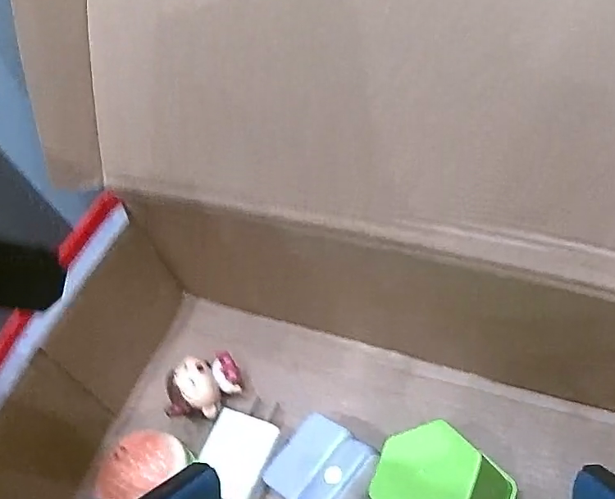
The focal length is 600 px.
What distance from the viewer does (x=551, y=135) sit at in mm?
185

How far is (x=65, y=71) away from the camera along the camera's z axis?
0.300 metres

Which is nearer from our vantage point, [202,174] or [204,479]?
[204,479]

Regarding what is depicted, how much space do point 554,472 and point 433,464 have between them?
0.248 feet

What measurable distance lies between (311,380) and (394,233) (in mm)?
132

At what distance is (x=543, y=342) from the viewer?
0.239 metres

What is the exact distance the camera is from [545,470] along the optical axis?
10.51 inches

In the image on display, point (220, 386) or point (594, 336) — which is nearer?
point (594, 336)

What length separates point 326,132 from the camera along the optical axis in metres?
0.237

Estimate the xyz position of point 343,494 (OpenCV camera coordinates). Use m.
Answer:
(0.014, 0.105, 0.249)

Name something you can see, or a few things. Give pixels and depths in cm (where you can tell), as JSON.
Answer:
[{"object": "green hexagonal tub", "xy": [439, 488], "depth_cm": 22.9}, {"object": "burger toy", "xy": [140, 476]}, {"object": "pale blue case", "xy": [321, 468], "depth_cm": 26.1}, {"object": "white charger plug", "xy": [240, 451], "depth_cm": 30.7}, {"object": "open cardboard box", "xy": [403, 308], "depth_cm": 27.6}]

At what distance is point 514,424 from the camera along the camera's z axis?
0.940ft

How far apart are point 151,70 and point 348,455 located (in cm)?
20.2

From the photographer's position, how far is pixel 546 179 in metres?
0.192

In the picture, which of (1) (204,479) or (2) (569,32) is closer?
(1) (204,479)

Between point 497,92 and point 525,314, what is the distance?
90mm

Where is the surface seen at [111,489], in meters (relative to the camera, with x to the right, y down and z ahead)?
(-0.109, 0.124, 0.298)

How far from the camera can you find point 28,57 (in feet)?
0.939
